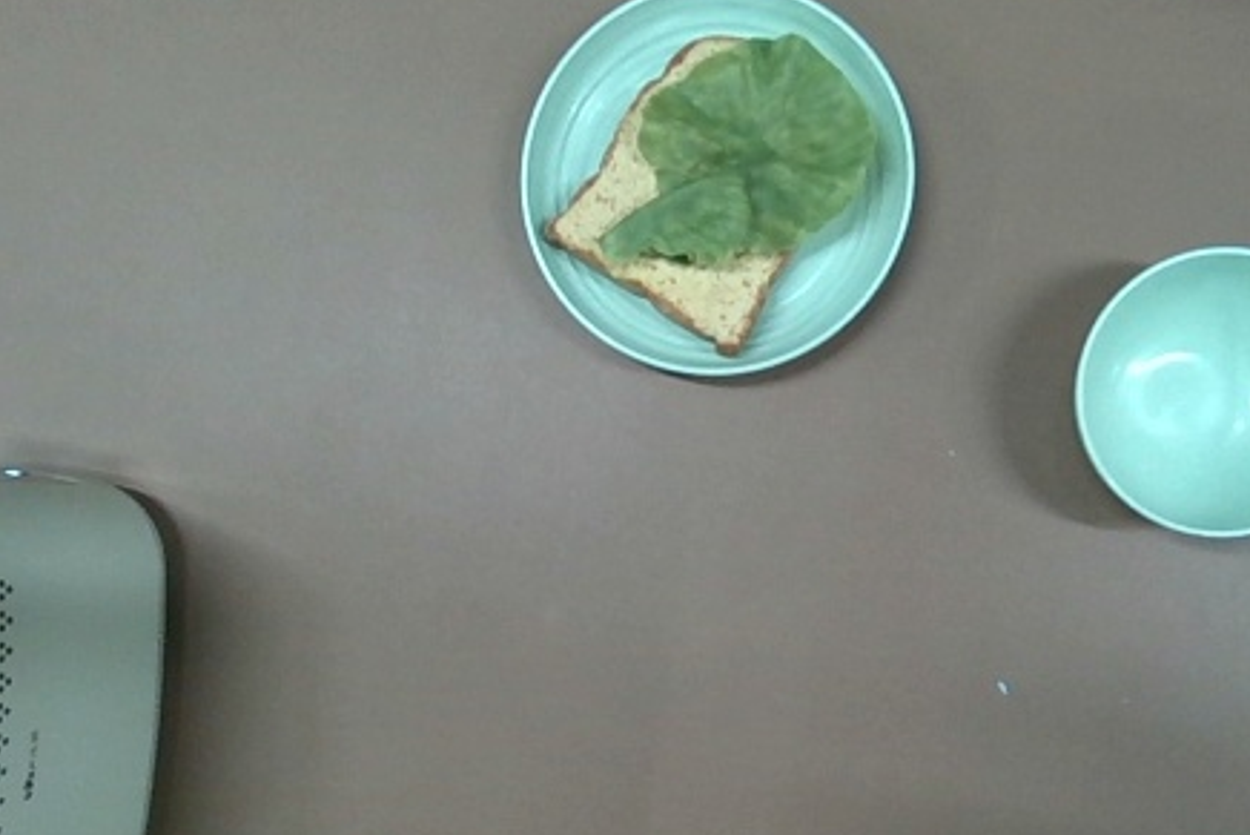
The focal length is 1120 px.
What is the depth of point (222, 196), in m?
0.602
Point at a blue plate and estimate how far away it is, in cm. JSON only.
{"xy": [620, 53], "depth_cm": 57.3}
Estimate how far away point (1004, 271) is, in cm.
57.1
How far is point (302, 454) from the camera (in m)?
0.605
